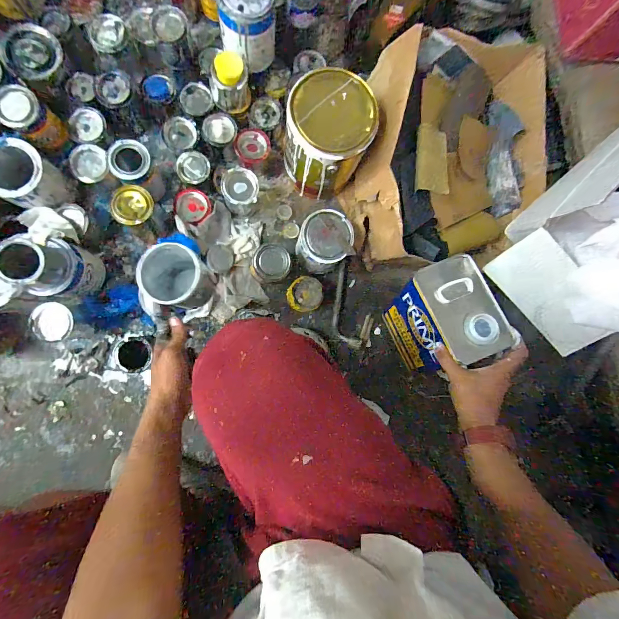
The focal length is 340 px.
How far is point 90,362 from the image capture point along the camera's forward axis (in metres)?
0.70

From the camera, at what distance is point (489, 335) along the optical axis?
0.53 m

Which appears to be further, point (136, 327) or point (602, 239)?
point (136, 327)

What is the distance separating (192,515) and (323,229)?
50.6cm

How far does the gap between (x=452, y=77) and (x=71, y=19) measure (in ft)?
2.58

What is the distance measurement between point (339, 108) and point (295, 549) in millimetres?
642

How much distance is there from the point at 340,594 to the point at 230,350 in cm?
23.8

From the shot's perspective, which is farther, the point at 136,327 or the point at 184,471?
the point at 136,327

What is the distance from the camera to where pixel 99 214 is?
70.3 centimetres

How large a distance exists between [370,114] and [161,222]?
0.49 meters

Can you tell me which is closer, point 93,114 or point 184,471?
point 184,471

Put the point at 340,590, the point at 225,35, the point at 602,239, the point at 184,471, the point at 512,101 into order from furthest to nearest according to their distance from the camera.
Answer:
the point at 512,101 > the point at 225,35 > the point at 602,239 > the point at 184,471 > the point at 340,590

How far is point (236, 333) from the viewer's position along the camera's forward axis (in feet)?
1.27

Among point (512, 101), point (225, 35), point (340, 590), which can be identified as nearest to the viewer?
point (340, 590)

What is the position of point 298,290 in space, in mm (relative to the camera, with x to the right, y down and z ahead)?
(-24, -40, 718)

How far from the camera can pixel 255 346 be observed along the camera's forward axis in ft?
1.30

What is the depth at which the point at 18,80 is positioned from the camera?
622mm

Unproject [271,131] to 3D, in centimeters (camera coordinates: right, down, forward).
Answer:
(-8.1, -38.5, 73.5)

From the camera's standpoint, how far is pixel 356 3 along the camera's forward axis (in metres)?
0.65

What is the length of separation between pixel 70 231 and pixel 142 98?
299mm

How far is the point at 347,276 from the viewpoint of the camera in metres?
0.78

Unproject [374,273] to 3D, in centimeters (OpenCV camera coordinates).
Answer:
(15.2, -8.4, 79.1)

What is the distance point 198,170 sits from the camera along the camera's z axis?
707mm
